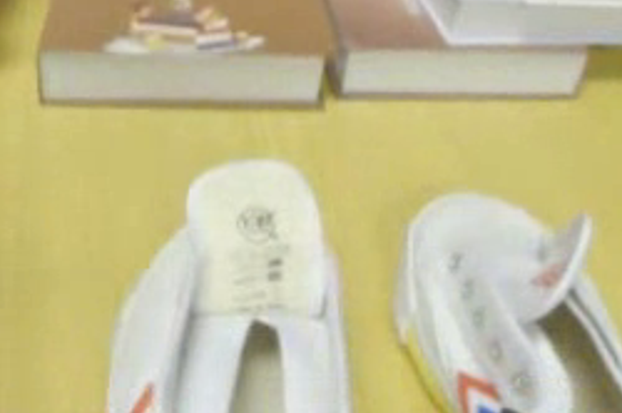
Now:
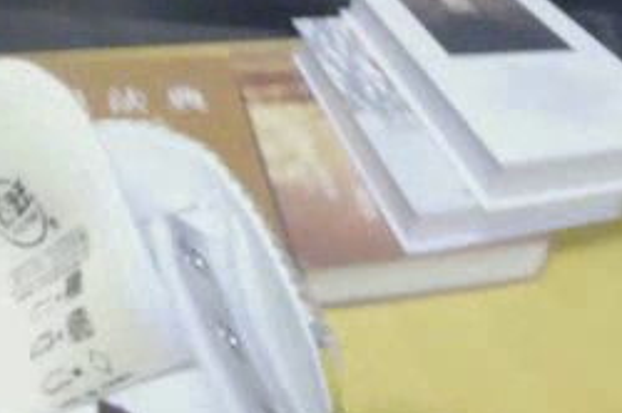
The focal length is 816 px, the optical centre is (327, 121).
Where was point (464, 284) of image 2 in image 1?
[502, 92]
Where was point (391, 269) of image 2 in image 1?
[432, 61]
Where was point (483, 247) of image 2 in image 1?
[523, 51]
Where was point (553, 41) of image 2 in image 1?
out of view
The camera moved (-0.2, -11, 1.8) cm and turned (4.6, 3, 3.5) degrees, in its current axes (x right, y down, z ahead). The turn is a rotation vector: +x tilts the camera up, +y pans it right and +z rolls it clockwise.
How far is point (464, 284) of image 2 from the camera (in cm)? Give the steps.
Match in image 1: (502, 92)
Lens distortion: too large to triangulate
Depth by eye ≈ 51.7 cm
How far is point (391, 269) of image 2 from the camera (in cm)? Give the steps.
Match in image 1: (432, 61)
Lens distortion: too large to triangulate
Depth by eye ≈ 49.3 cm
